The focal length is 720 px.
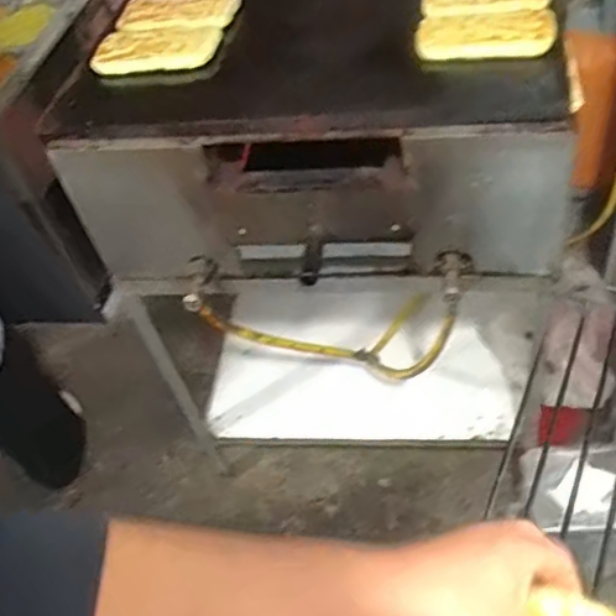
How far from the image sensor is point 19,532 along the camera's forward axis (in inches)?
14.33

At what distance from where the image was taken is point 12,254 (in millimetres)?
1897

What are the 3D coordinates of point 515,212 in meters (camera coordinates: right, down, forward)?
(0.274, -0.127, 0.931)

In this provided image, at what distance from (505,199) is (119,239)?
1.822 ft

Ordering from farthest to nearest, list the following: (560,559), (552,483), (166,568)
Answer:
(552,483)
(560,559)
(166,568)

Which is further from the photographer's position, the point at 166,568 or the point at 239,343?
the point at 239,343

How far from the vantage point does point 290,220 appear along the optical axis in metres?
0.982

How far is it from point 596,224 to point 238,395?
2.756 feet

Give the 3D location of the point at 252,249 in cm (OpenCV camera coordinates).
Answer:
(-7.6, -8.3, 102.6)

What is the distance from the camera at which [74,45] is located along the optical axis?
1715mm

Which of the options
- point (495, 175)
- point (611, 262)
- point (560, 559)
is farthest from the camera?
point (611, 262)

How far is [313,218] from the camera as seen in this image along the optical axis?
974 mm

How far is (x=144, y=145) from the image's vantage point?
930mm

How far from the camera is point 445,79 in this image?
893 mm

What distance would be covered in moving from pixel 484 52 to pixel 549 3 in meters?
0.137

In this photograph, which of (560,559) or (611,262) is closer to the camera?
(560,559)

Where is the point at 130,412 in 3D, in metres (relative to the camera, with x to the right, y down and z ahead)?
(-0.423, 0.250, 1.786)

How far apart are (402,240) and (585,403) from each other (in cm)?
49.0

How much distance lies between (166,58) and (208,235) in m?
0.249

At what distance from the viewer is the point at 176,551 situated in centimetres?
35.2

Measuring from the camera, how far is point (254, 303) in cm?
162.9

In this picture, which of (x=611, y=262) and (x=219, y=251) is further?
(x=611, y=262)

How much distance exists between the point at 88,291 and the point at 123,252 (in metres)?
1.041
